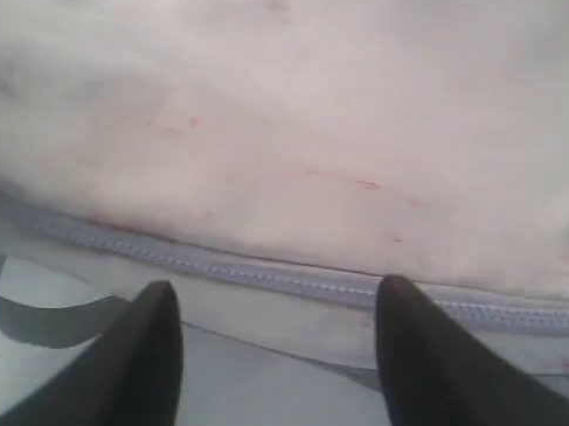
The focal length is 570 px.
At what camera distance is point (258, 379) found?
1.089 feet

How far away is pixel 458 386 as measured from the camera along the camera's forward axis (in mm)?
78

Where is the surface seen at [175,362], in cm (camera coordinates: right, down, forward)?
(-2.2, 3.0, 11.5)

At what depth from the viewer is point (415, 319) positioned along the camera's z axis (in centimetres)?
9.7

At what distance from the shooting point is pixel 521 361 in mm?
191

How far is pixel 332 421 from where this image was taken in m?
0.319

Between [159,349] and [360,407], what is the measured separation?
0.239 meters

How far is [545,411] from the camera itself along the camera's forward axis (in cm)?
7.2

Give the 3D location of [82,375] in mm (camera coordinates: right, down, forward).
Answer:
(-29, 23, 84)

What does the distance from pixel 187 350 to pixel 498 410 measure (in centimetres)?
29.1

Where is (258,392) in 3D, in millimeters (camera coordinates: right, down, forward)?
(-15, 101, 330)

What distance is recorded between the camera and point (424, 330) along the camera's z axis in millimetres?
93

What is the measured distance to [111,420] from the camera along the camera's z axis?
0.077 m

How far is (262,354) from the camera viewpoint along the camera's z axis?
0.336m
